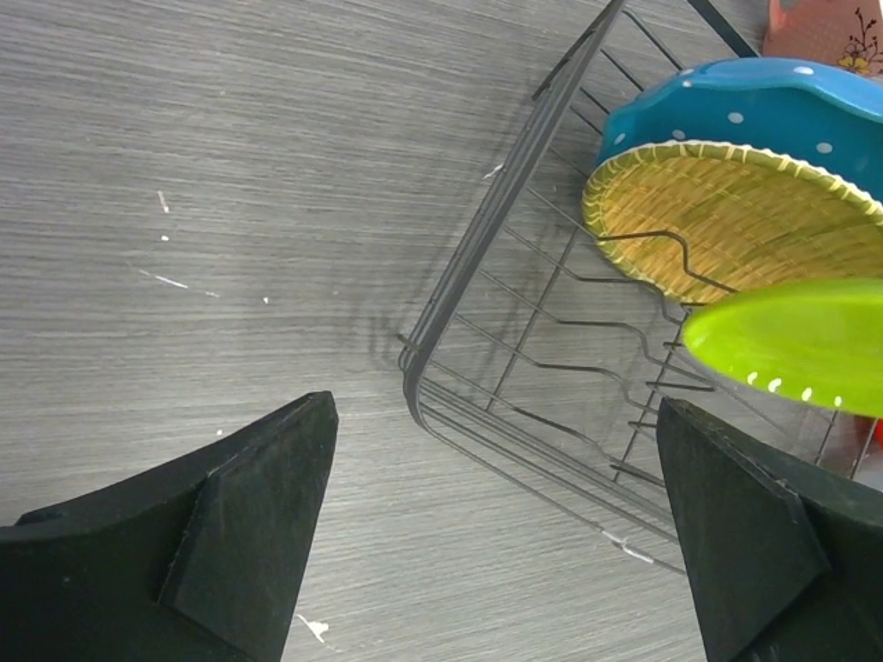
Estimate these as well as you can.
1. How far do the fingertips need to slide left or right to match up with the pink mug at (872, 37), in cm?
Right by 24 centimetres
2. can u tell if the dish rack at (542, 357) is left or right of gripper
Right
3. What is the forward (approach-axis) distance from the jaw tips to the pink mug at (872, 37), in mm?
About 312 millimetres
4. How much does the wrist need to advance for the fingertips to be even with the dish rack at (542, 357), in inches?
About 6 inches
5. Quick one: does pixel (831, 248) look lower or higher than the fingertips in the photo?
Higher
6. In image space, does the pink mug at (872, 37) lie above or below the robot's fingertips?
Above
